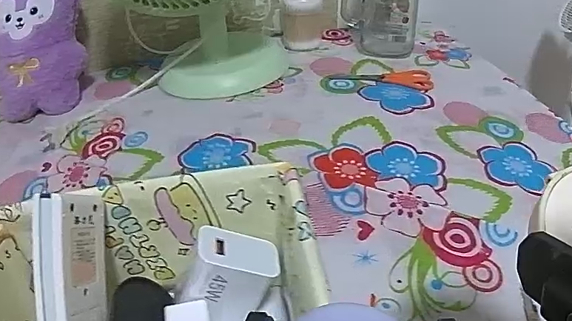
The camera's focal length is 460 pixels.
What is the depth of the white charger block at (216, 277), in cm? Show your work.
Physical span ≈ 4.4 cm
Edges: (190, 270), (267, 292)
Span in pixels = sqrt((267 - 190)^2 + (292 - 270)^2) = 80 px
Depth = focal length * physical span / span in pixels = 460 * 4.4 / 80 = 25.3 cm
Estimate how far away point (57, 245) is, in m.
0.185
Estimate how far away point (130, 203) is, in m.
0.237
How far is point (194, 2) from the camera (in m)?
0.416
